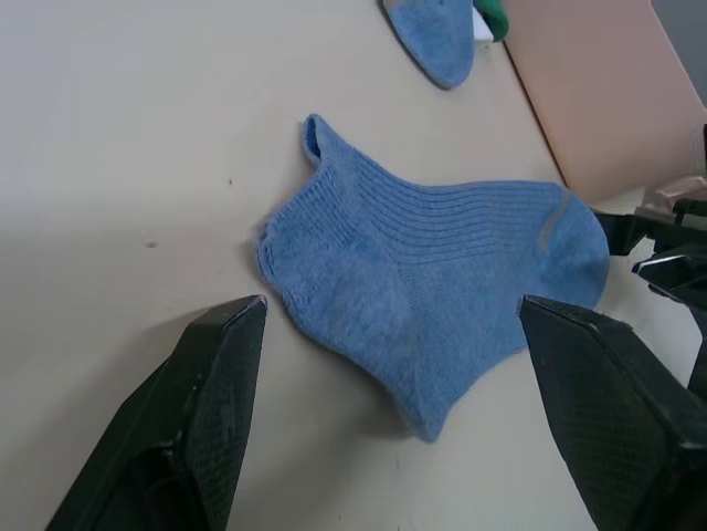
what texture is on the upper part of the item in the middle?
Ribbed knit lines
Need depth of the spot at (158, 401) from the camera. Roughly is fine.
6 cm, roughly.
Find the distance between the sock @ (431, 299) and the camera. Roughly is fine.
About 15 cm.
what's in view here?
Blue socks and bits of white and green on a pale surface, a pinkish panel at the upper right, and black gripper parts at the edges.
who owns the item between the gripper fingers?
Can't tell from the photo who owns it.
